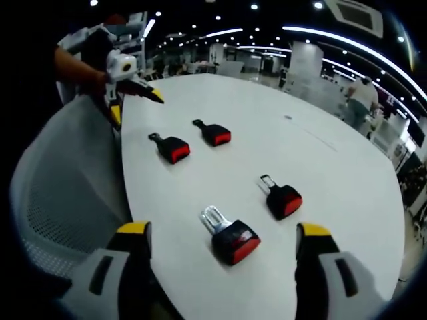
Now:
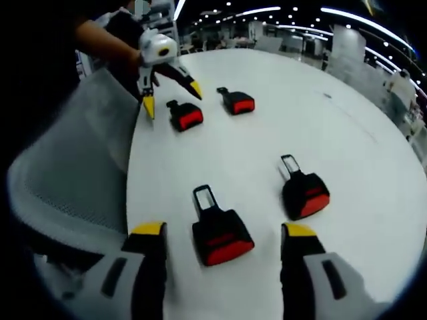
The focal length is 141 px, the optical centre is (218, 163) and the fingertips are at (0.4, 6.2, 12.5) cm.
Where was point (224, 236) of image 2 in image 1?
[238, 239]
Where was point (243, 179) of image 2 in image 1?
[235, 197]
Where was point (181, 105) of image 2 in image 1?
[166, 138]
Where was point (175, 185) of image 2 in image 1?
[181, 209]
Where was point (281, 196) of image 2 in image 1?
[266, 205]
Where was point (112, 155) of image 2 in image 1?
[98, 193]
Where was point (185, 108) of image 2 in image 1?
[171, 142]
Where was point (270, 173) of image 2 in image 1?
[252, 189]
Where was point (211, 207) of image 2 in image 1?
[220, 222]
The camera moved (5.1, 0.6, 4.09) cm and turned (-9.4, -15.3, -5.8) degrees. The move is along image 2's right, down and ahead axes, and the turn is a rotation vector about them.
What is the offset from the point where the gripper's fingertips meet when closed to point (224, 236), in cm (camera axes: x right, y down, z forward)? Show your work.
Same point in image 1: (238, 239)
Lens distortion: large, but it has little effect on this depth
With the camera's turn undone = (238, 239) rotated by (9.4, 15.3, 5.8) degrees = (269, 219)
Parallax in x = 269 - 224 = 45 px
Pixels from centre = 269 - 218 = 51 px
Depth = (focal length * move right - pixels from centre * move ahead) / parallax = (141 * 5.1 - 51 * 4.09) / 45 = (719.1 - 208.59) / 45 = 510.51 / 45 = 11.3 cm
Right of the camera: about 0.5 cm
Down from the camera: about 6.4 cm
From the fingertips = (right, down, depth) - fingertips = (0.5, 6.4, 11.3) - (0.4, 6.2, 12.5) = (0.1, 0.2, -1.2) cm
Between the fingers? yes
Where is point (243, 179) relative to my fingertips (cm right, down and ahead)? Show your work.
Same point in image 1: (235, 197)
Lens distortion: small
With the camera's turn undone = (235, 197) rotated by (9.4, 15.3, 5.8) degrees = (272, 178)
Parallax in x = 272 - 243 = 29 px
Pixels from centre = 272 - 218 = 54 px
Depth = (focal length * move right - pixels from centre * move ahead) / parallax = (141 * 5.1 - 54 * 4.09) / 29 = (719.1 - 220.86) / 29 = 498.24 / 29 = 17.2 cm
Right of the camera = (x - centre x) * depth / focal length = (243 - 218) * 17.2 / 141 = 3.0 cm
Down from the camera = (y - centre y) * depth / focal length = (179 - 163) * 17.2 / 141 = 2.0 cm
From the fingertips = (right, down, depth) - fingertips = (3.0, 2.0, 17.2) - (0.4, 6.2, 12.5) = (2.6, -4.2, 4.7) cm
Between the fingers? no
